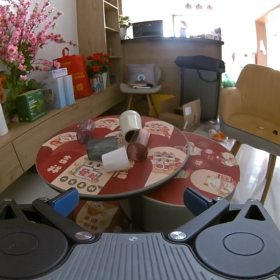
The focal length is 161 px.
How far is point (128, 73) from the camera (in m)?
1.778
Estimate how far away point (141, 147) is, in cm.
44.3
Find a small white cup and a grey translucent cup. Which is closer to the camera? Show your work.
Small white cup: pixel (116, 159), depth ≈ 40.2 cm
Grey translucent cup: pixel (101, 147), depth ≈ 44.9 cm
Compare the depths: 40.2 < 44.9
Closer to the camera: small white cup
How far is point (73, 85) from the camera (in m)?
1.223
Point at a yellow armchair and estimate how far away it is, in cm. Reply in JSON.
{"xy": [261, 116], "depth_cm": 81.6}
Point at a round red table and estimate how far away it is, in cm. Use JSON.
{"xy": [57, 159], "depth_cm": 49.2}
